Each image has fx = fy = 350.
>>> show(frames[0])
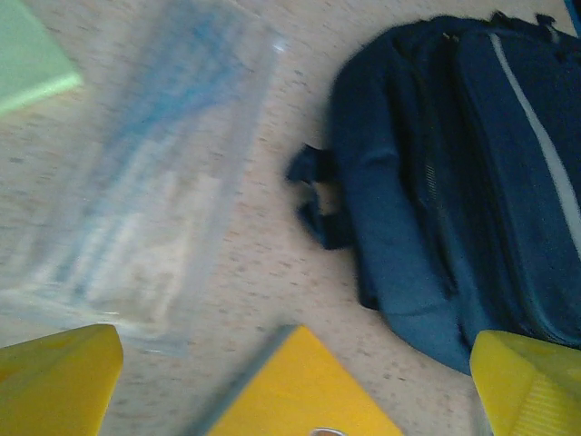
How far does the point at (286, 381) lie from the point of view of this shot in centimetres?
About 18.3 cm.
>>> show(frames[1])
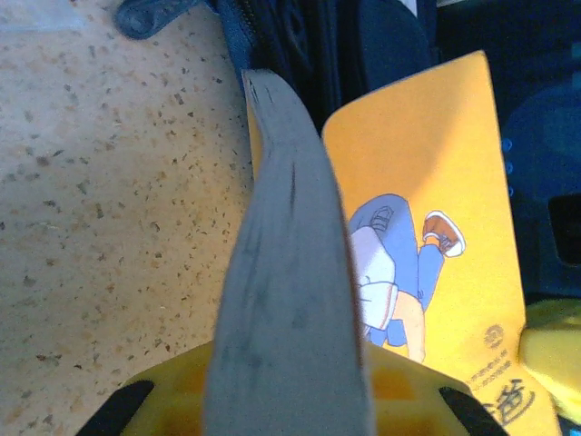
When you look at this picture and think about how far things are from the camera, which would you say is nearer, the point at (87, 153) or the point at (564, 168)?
The point at (87, 153), by the look of it.
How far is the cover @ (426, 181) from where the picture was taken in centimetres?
I'd say 11.9 cm.
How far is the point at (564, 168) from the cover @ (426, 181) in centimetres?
Roughly 53.8 cm.
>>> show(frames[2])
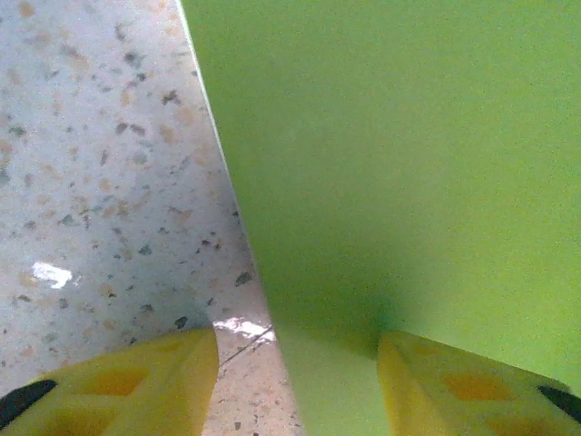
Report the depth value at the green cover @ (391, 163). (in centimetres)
Somewhere near 8.4 cm.
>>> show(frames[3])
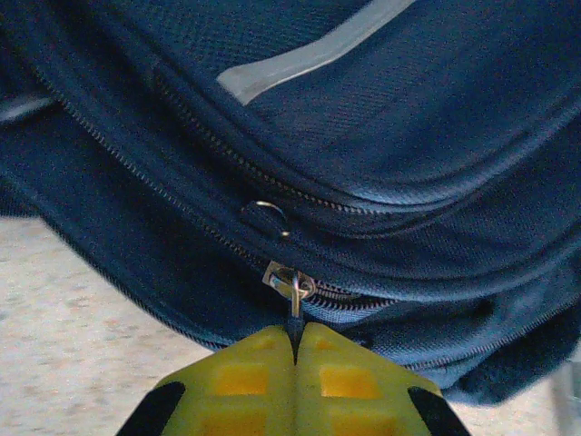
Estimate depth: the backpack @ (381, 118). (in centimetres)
The backpack @ (381, 118) sits about 10.7 cm away.
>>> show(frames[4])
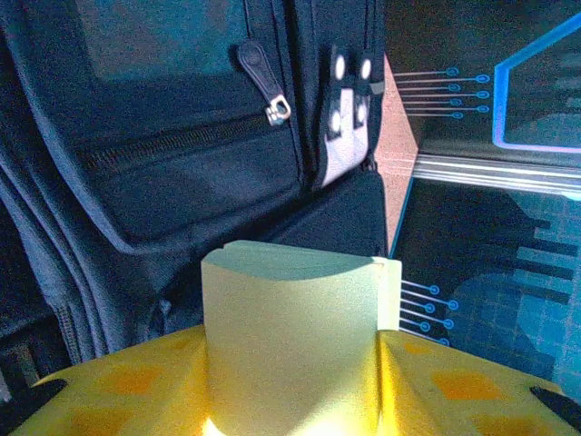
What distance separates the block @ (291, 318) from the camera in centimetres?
Looks like 7.6 cm.
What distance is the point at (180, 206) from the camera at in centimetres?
It's 14.7 cm away.
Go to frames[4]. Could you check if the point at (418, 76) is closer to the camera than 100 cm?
Yep
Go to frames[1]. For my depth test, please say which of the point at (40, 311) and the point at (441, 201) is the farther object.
My answer is the point at (441, 201).
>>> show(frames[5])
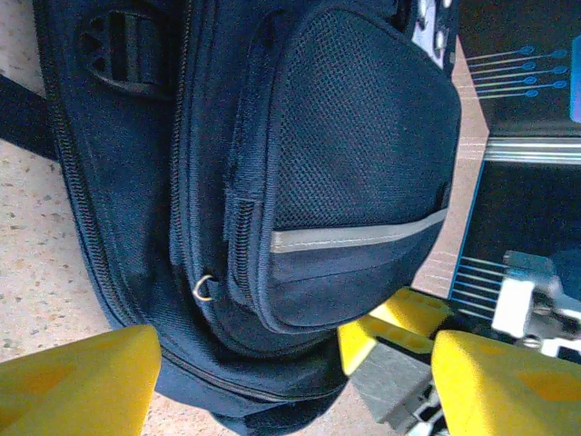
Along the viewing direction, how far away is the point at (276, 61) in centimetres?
The depth is 13.6 cm.
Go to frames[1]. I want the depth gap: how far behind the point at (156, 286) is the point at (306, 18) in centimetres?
2.1 cm.
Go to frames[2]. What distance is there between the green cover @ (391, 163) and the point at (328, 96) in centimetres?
2.2 cm or so.
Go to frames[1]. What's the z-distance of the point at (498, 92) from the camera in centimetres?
The camera is 56.0 cm from the point at (498, 92).
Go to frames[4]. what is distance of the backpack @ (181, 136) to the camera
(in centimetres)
That's 14.4 cm.
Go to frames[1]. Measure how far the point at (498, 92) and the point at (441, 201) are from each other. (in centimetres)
It's about 55.6 cm.
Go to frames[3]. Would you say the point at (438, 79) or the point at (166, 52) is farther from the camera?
The point at (438, 79) is further away.
